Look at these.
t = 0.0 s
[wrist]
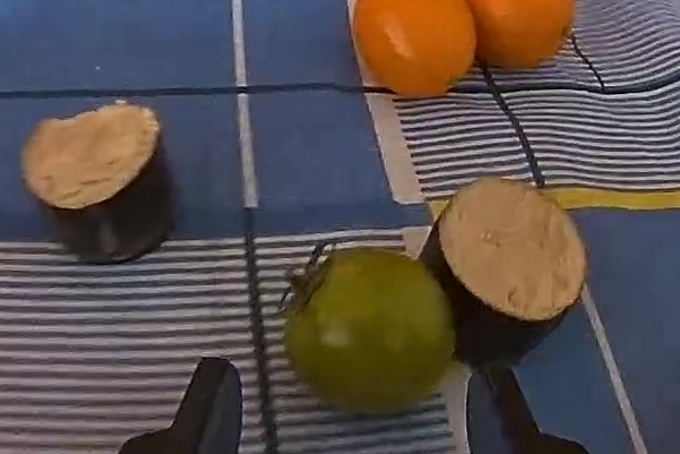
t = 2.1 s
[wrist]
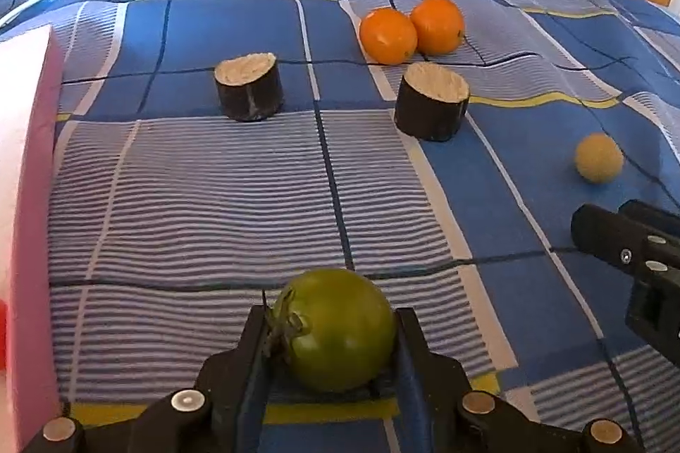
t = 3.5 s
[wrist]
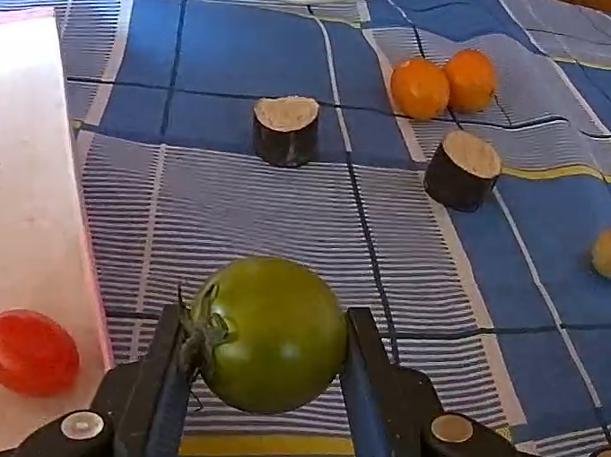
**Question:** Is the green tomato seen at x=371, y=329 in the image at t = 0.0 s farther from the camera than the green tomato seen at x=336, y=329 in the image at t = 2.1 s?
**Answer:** Yep

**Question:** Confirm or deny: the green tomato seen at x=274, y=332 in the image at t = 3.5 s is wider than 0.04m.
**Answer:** Nope

